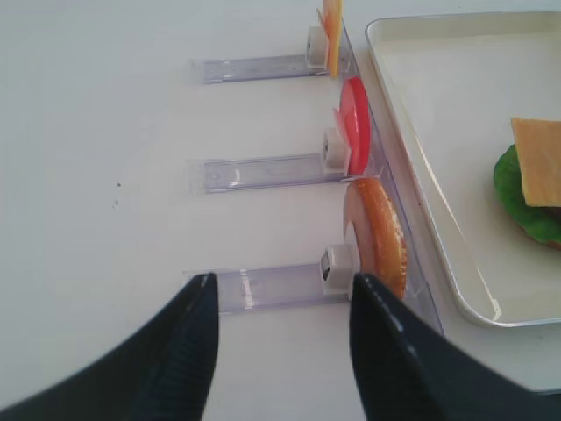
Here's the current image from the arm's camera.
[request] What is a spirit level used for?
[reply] It is used to check whether a surface is perfectly horizontal or vertical.
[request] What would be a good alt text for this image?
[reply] Robot gripper above pretend sandwich ingredients on a white table.
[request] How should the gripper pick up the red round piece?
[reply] Pinch it gently across its thin sides and lift it straight up out of its holder.
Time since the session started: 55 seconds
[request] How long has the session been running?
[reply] It has been running for 55 seconds.
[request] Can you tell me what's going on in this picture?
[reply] A dark two-fingered gripper hovers over a white surface where toy-like sandwich pieces stand in clear holders beside a pale tray holding more of them.
[request] Order the surface at (61, 331) and the surface at (390, 38) by distance to the camera: which is closest?
[reply] The surface at (61, 331).
[request] In terms of depth, which comes first from the camera: the tomato slice at (354, 135) or the desk at (97, 132)?
[reply] The tomato slice.
